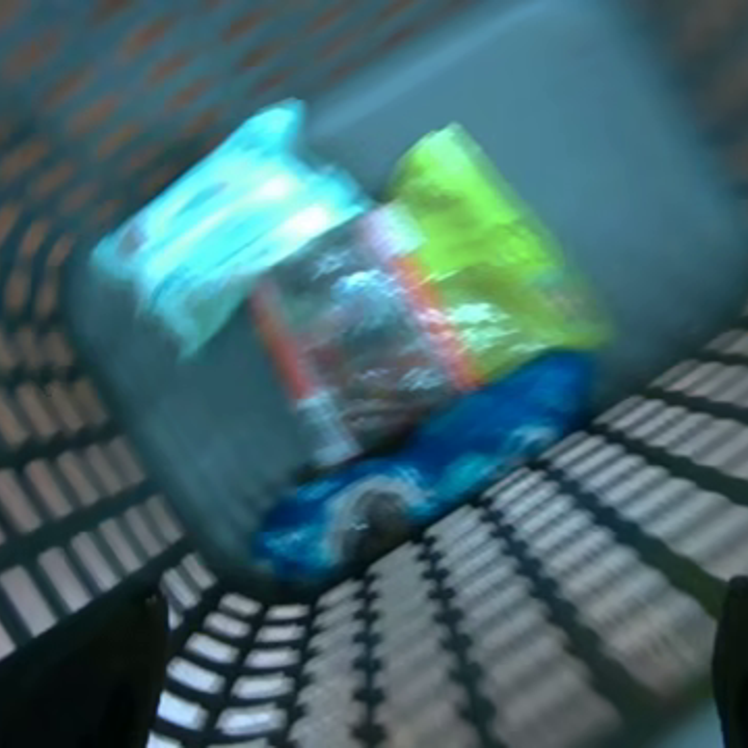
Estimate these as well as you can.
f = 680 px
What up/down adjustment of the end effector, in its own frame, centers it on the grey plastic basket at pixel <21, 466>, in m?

You'd move 0.083 m down.

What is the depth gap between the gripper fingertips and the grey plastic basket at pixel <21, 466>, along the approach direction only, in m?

Estimated 0.161 m.

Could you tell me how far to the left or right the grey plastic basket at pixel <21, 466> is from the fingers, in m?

0.170 m left.

